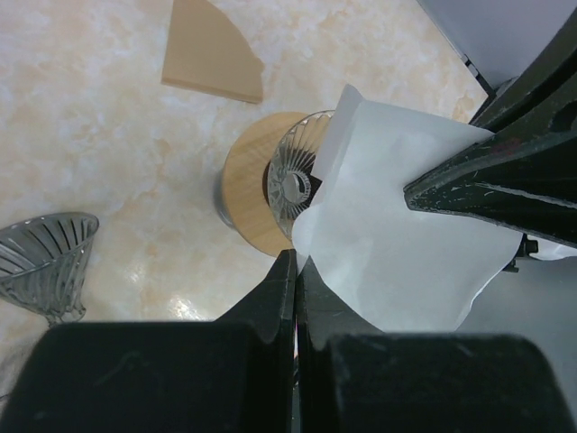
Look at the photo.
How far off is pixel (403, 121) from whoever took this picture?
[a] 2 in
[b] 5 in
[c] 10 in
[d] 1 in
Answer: b
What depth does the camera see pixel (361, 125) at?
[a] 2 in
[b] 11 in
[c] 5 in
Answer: c
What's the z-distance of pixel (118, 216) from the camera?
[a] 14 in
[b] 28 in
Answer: a
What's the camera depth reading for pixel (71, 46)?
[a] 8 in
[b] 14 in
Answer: b
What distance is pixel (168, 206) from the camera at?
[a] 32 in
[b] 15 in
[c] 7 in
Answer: b
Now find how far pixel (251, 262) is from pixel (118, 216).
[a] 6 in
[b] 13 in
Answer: a
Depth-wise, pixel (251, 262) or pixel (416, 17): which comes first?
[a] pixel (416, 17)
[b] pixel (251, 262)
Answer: b
